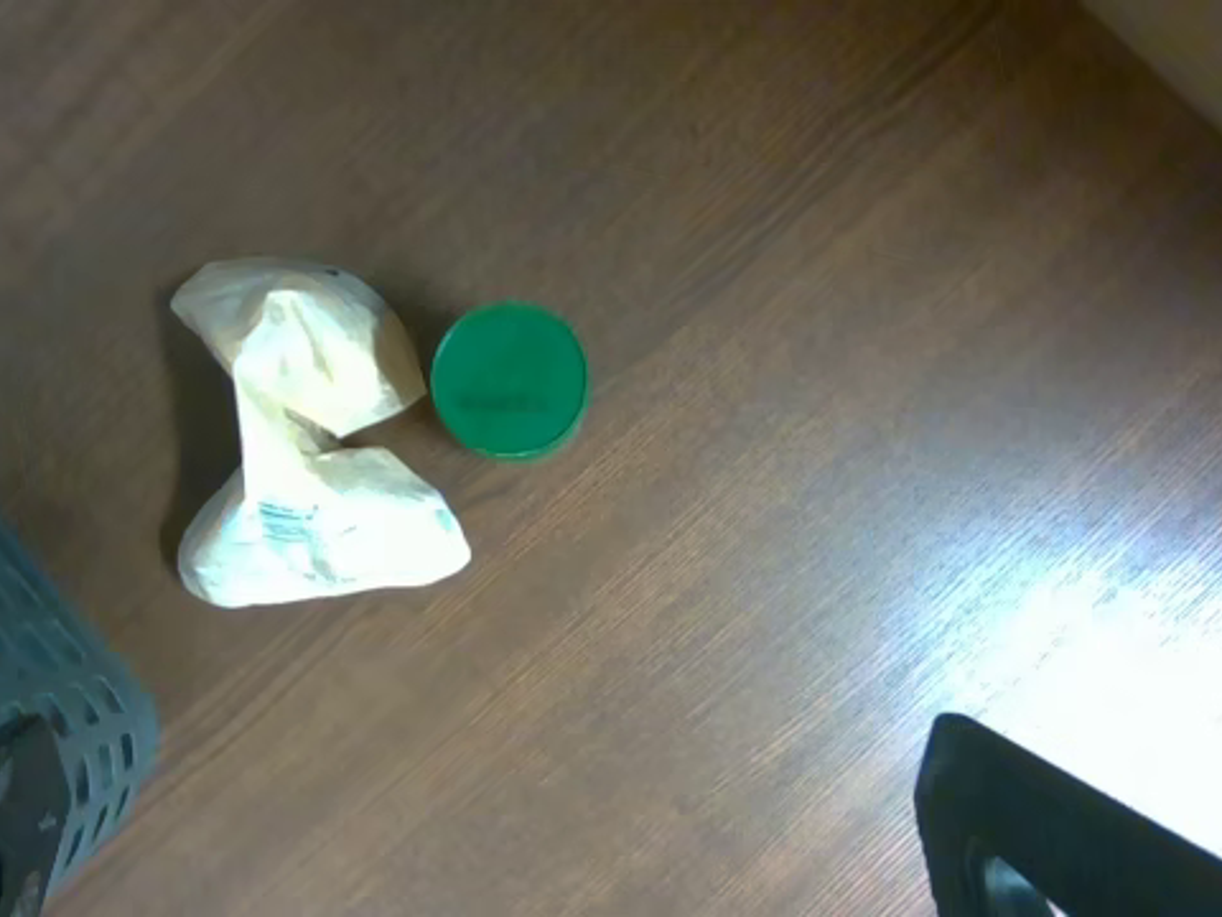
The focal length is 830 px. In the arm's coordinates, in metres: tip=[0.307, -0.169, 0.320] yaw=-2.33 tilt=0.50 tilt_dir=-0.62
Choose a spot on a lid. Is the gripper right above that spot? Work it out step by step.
Lid: pixel (507, 380)
Where the gripper would land: (551, 564)
Offset right in the image ≈ -0.017 m
Offset up in the image ≈ 0.082 m
Image right, in the arm's axes = (cos(yaw), sin(yaw)) = (cos(-2.33), sin(-2.33)) = (-0.688, -0.725)
Image up, in the arm's axes = (-sin(yaw), cos(yaw)) = (0.725, -0.688)
Move = offset right · image right + offset up · image up = -0.017 · (-0.688, -0.725) + 0.082 · (0.725, -0.688) = (0.071, -0.044) m
Target = tip + move = (0.307, -0.169) + (0.071, -0.044) = (0.378, -0.213) m
Distance to move = √(0.071² + (-0.044)²) = 0.084 m
Lined up (within 0.02 m)? 0.084 ≥ 0.02, so no
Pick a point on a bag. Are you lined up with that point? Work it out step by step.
Bag: pixel (309, 444)
Where the gripper would land: (551, 564)
Offset right in the image ≈ -0.110 m
Offset up in the image ≈ 0.058 m
Image right, in the arm's axes = (cos(yaw), sin(yaw)) = (cos(-2.33), sin(-2.33)) = (-0.688, -0.725)
Image up, in the arm's axes = (-sin(yaw), cos(yaw)) = (0.725, -0.688)
Move = offset right · image right + offset up · image up = -0.110 · (-0.688, -0.725) + 0.058 · (0.725, -0.688) = (0.118, 0.040) m
Target = tip + move = (0.307, -0.169) + (0.118, 0.040) = (0.425, -0.129) m
Distance to move = √(0.118² + 0.040²) = 0.125 m
Lined up (within 0.02 m)? 0.125 ≥ 0.02, so no
